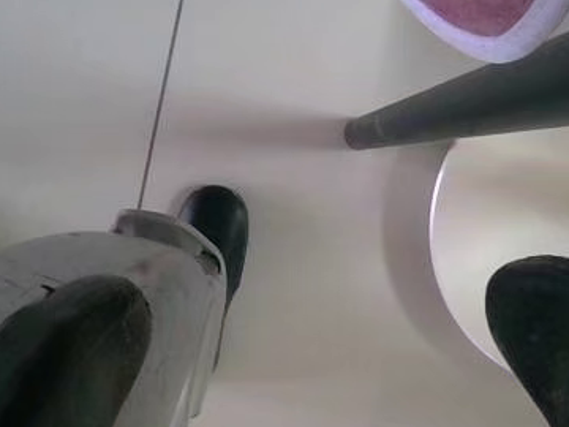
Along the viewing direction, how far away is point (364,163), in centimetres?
62.9 centimetres.
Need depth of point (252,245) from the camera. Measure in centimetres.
63.5 centimetres.
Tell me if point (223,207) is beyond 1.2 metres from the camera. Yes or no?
No.
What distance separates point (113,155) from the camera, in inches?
24.3 inches.
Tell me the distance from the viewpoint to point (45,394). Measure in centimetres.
7.1 centimetres.
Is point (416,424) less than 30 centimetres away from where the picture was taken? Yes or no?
No.
